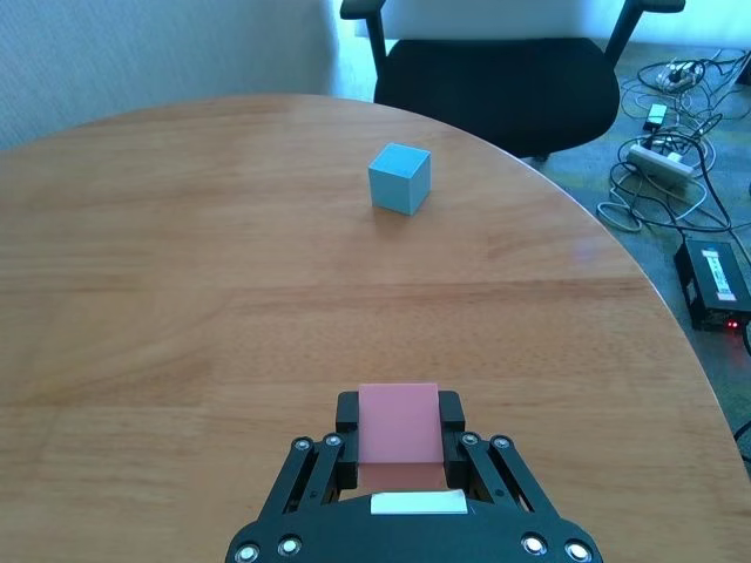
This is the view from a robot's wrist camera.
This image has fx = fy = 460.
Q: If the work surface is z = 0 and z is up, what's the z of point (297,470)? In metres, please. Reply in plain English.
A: Its height is 0.072 m.
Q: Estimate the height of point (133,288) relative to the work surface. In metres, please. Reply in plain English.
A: Its height is 0.000 m.
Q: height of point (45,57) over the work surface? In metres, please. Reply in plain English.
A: Its height is 0.019 m.
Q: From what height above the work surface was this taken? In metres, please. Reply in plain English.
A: It's 0.205 m up.
